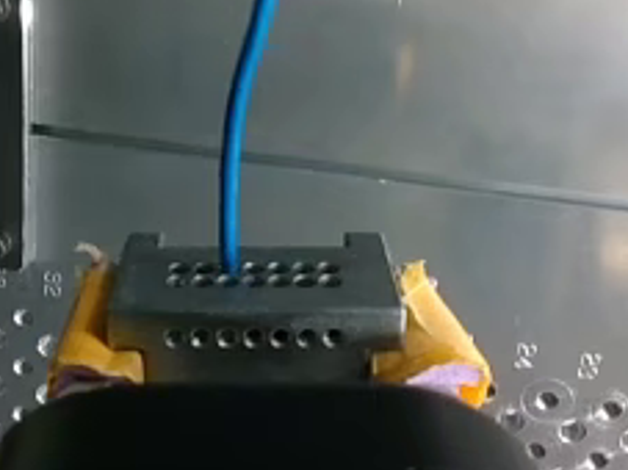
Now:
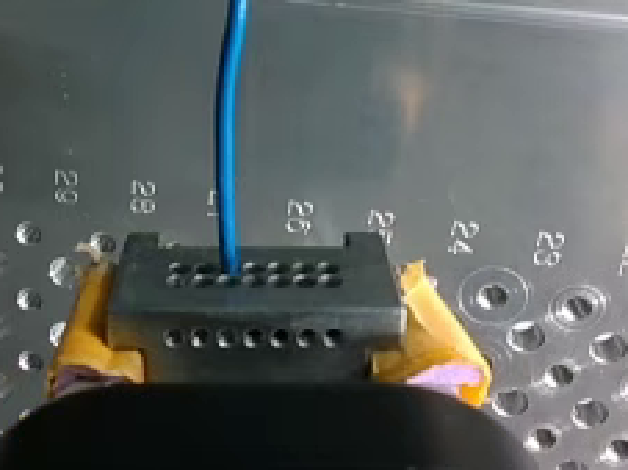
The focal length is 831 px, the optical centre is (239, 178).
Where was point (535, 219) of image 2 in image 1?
[578, 343]
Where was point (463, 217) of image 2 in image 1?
[524, 340]
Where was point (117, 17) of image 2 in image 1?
[271, 190]
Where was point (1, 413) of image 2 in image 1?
out of view
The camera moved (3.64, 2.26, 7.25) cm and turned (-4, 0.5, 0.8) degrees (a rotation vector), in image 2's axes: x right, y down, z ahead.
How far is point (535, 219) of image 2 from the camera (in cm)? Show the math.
In image 1: (578, 343)
Lens distortion: small
With the camera's turn undone = (578, 343) rotated by (4, -0.5, -0.8) degrees = (568, 278)
Disparity in y = 278 - 219 = 59 px
Pixels from centre = 278 - 178 = 100 px
Depth = (focal length × move down - pixels from centre × move ahead) / disparity = (831 × 2.26 - 100 × 7.25) / 59 = (1878.06 - 725) / 59 = 1153.06 / 59 = 19.5 cm
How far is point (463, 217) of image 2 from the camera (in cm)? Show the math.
In image 1: (524, 340)
Lens distortion: small
With the camera's turn undone = (524, 340) rotated by (4, -0.5, -0.8) degrees = (515, 276)
Disparity in y = 276 - 217 = 59 px
Pixels from centre = 276 - 178 = 98 px
Depth = (focal length × move down - pixels from centre × move ahead) / disparity = (831 × 2.26 - 98 × 7.25) / 59 = (1878.06 - 710.5) / 59 = 1167.56 / 59 = 19.8 cm
